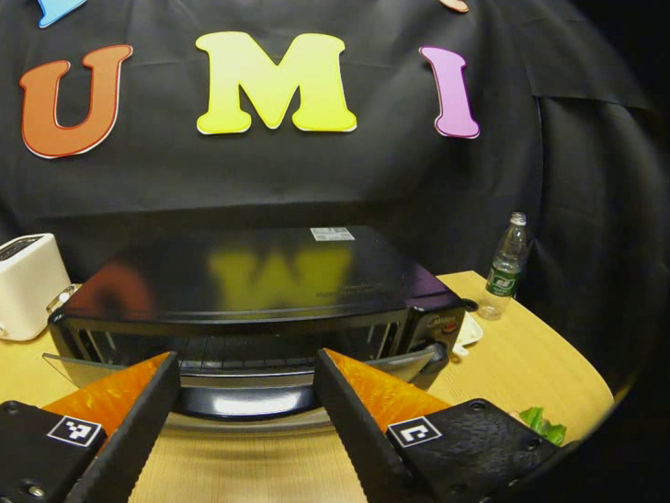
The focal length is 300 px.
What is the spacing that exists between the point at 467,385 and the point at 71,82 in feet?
3.01

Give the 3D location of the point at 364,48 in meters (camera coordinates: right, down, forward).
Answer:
(0.108, -0.505, 0.511)

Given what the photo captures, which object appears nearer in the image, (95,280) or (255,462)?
(95,280)

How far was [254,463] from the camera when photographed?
21.0cm

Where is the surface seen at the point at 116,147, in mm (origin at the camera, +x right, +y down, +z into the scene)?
(-392, -225, 399)

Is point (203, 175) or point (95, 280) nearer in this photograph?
point (95, 280)

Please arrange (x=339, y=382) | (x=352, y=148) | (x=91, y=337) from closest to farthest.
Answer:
(x=339, y=382), (x=91, y=337), (x=352, y=148)

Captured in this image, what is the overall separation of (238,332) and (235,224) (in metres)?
0.40

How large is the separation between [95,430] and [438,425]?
0.351 ft

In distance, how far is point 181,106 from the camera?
0.42 m

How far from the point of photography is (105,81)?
0.35 meters

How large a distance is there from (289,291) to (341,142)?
442mm

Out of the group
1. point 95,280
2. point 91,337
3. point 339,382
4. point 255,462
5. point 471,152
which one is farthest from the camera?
point 471,152

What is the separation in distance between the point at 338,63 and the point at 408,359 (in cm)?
61.2

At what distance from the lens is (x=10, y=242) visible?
0.900 feet

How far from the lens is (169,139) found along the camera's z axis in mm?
435

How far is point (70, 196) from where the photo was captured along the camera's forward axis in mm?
388

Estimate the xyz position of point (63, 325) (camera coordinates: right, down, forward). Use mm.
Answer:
(-180, 63, 131)

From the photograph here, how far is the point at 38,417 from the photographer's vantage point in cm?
4.1

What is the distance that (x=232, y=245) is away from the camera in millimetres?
278

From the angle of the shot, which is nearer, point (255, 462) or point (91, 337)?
point (91, 337)

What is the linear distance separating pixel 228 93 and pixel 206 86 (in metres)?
0.05

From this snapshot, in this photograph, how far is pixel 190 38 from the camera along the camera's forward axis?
38.6 centimetres
